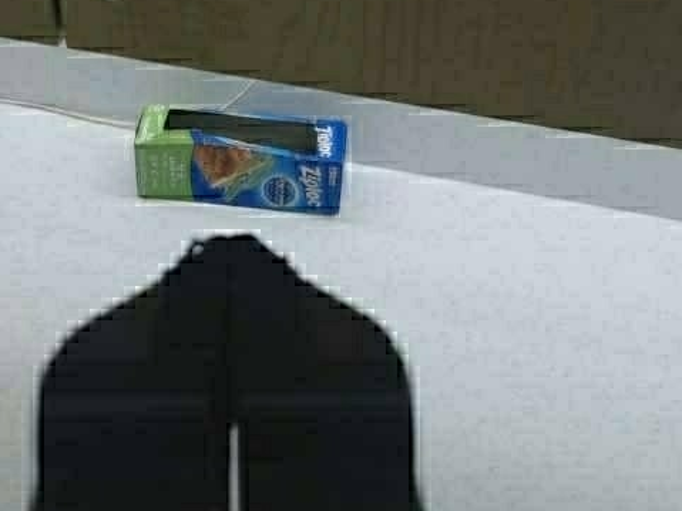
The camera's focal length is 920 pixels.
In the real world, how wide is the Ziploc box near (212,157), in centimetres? 7.6
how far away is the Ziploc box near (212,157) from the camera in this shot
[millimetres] 745
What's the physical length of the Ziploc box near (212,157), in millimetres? 167
